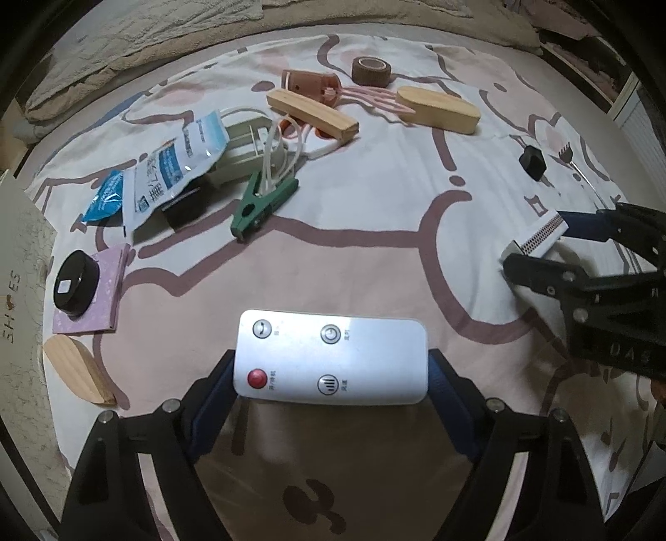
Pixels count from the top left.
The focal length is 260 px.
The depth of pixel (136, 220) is 13 centimetres.
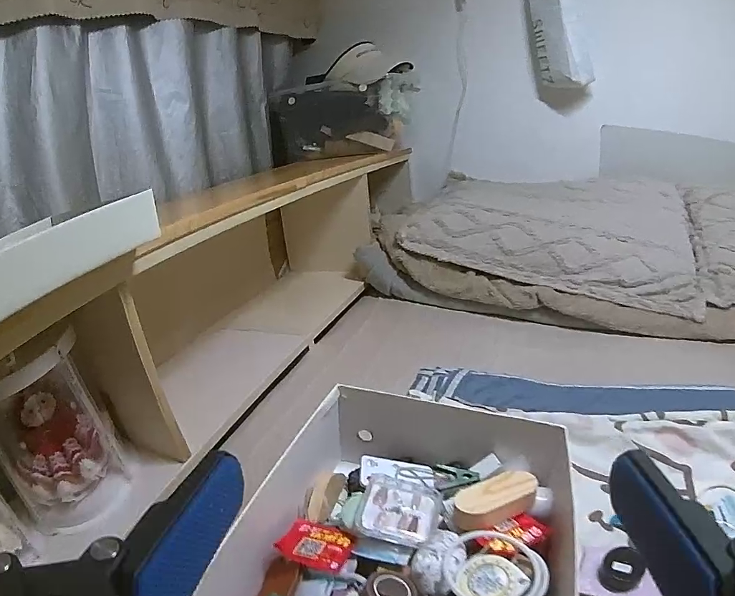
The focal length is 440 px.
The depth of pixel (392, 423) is 49 centimetres.
